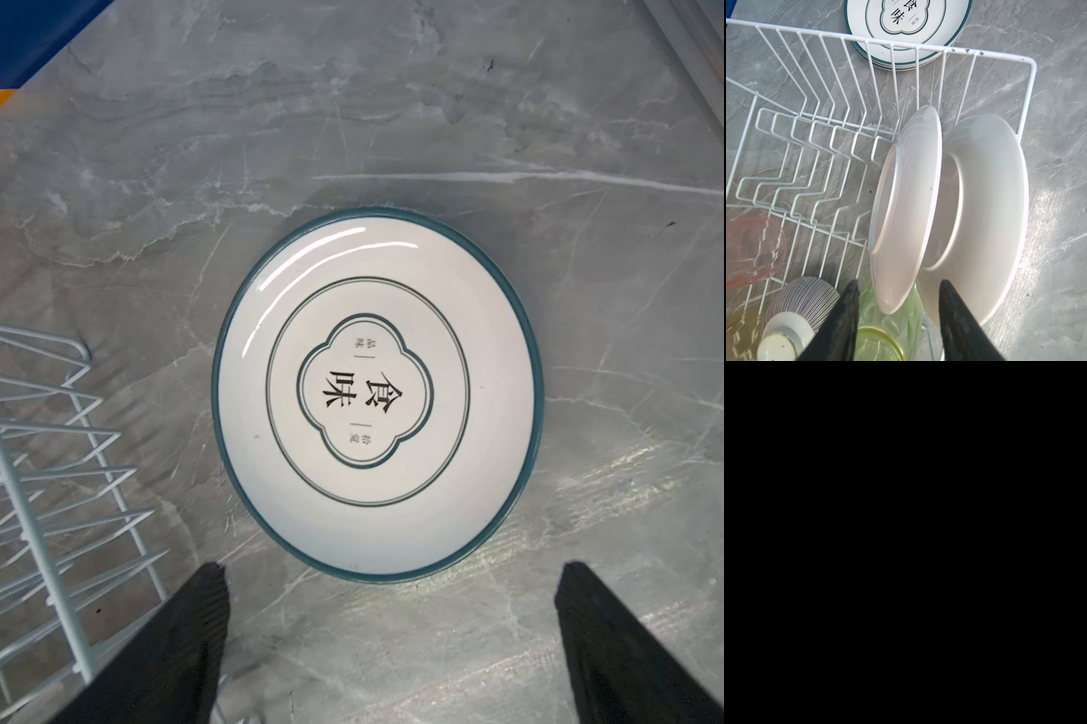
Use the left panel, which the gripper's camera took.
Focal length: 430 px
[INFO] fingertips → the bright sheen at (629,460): 17 cm
